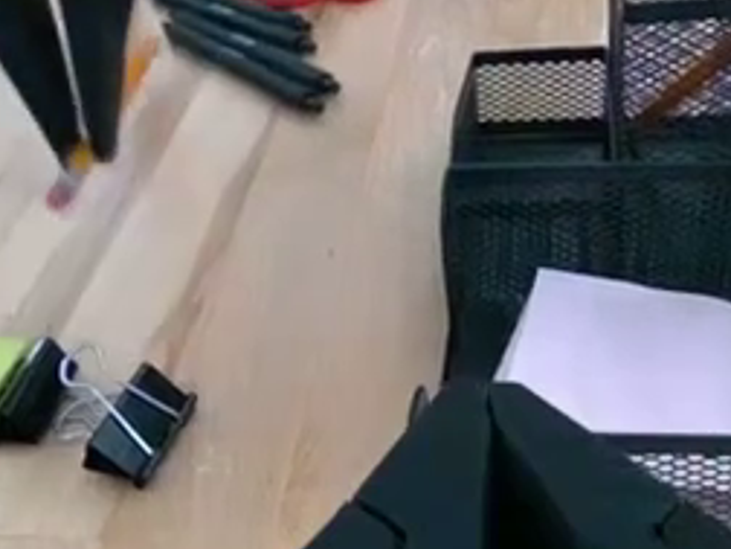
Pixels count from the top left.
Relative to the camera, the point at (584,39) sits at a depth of 45.2 cm.
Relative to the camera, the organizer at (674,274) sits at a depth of 28.6 cm.
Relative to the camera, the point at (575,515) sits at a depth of 7.0 cm.
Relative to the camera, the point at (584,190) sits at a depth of 27.4 cm.
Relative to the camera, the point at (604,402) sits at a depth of 25.4 cm.
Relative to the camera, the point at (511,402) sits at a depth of 9.5 cm.
